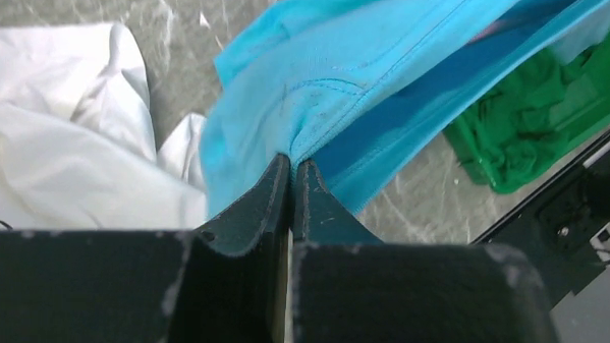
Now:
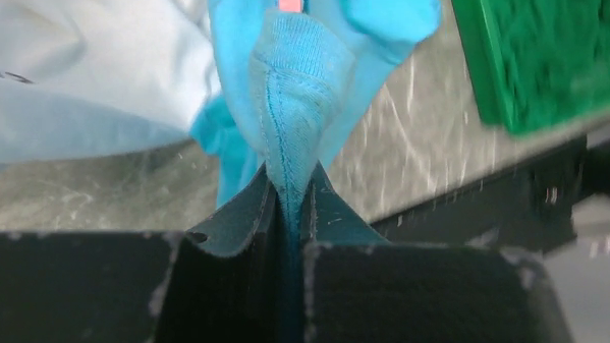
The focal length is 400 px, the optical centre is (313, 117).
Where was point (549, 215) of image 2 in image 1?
[568, 251]
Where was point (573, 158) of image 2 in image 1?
[575, 184]
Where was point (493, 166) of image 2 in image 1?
[496, 217]
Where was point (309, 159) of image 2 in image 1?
moved
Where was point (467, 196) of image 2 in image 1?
hidden
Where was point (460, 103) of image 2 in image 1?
[447, 169]
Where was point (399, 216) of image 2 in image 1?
hidden
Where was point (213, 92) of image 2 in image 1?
hidden
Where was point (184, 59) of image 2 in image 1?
[186, 215]
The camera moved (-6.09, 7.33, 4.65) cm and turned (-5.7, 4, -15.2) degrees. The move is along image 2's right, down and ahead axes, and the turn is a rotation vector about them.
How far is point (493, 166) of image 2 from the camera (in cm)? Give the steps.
Same point in image 1: (496, 217)
Lens distortion: small
Corrected for the turn = (496, 217) rotated by (5.7, -4, 15.2) degrees = (434, 212)
Parallax in x = 434 − 493 = -59 px
Pixels from centre = 434 − 313 = 121 px
Depth = (focal length × move right − pixels from centre × move ahead) / parallax = (400 × (-6.09) − 121 × 4.65) / (-59) = (-2436 − 562.65) / (-59) = -2998.65 / (-59) = 50.8 cm
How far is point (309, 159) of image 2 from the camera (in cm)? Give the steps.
Same point in image 1: it moved, so can't triangulate
Depth ≈ 11.4 cm
